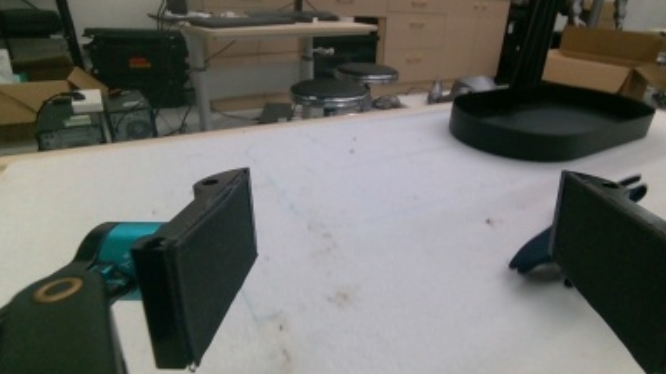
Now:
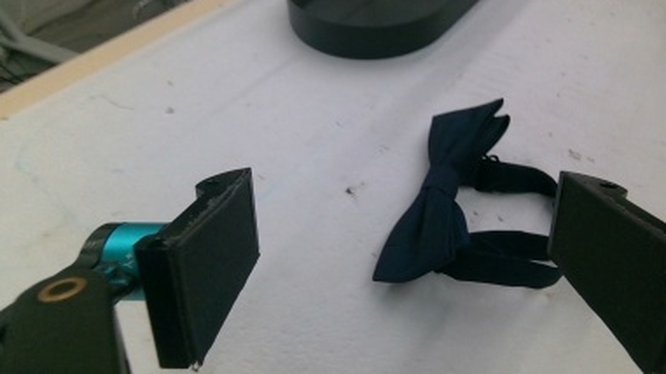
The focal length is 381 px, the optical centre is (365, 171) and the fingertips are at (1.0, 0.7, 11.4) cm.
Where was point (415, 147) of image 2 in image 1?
[546, 212]
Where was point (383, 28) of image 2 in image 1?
[528, 134]
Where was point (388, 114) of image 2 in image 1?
[525, 189]
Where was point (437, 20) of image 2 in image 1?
[575, 143]
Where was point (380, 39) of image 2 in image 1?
[521, 143]
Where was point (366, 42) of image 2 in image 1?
[511, 143]
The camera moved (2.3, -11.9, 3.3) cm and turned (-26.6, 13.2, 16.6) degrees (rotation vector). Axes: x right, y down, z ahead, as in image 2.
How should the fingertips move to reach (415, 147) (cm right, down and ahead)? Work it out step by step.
Same point in image 1: (546, 212)
Lens distortion: small
Without the rotation = (546, 212) rotated by (26.6, -13.2, -16.6) degrees = (436, -8)
Parallax in y = -8 - 147 = -155 px
Pixels from centre = -8 - 171 = -179 px
Depth = (focal length · move down - pixels from centre · move ahead) / parallax = (381 · (-11.9) - (-179) · 3.3) / (-155) = (-4533.9 - (-590.7)) / (-155) = -3943.2 / (-155) = 25.4 cm
Right of the camera = (x - centre x) · depth / focal length = (415 - 365) · 25.4 / 381 = 3.3 cm
Down from the camera = (y - centre y) · depth / focal length = (147 - 171) · 25.4 / 381 = -1.6 cm
Offset = (right, down, depth) - fingertips = (3.3, -1.6, 25.4) - (1.0, 0.7, 11.4) = (2.3, -2.3, 14.0) cm
Between the fingers? no
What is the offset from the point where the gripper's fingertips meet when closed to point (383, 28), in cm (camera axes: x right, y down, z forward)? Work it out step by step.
Same point in image 1: (528, 134)
Lens distortion: small
Without the rotation = (528, 134) rotated by (26.6, -13.2, -16.6) degrees = (406, -98)
Parallax in y = -98 - 28 = -126 px
Pixels from centre = -98 - 171 = -269 px
Depth = (focal length · move down - pixels from centre · move ahead) / parallax = (381 · (-11.9) - (-269) · 3.3) / (-126) = (-4533.9 - (-887.7)) / (-126) = -3646.2 / (-126) = 28.9 cm
Right of the camera = (x - centre x) · depth / focal length = (383 - 365) · 28.9 / 381 = 1.4 cm
Down from the camera = (y - centre y) · depth / focal length = (28 - 171) · 28.9 / 381 = -10.8 cm
Offset = (right, down, depth) - fingertips = (1.4, -10.8, 28.9) - (1.0, 0.7, 11.4) = (0.4, -11.5, 17.5) cm
Between the fingers? no
